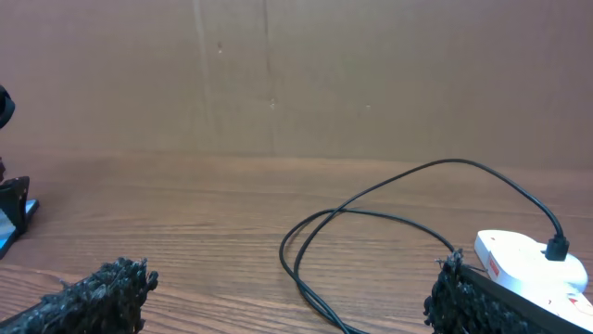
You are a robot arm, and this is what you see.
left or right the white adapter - Right
